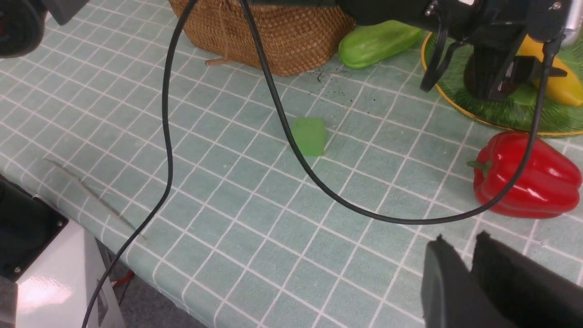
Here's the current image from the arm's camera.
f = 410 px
(1) Would you say the green cube @ <310, 135> is wider than 0.06 m?
Solution: no
(2) which is nearer, the gourd @ <378, 40> or the yellow banana @ <557, 86>
Solution: the yellow banana
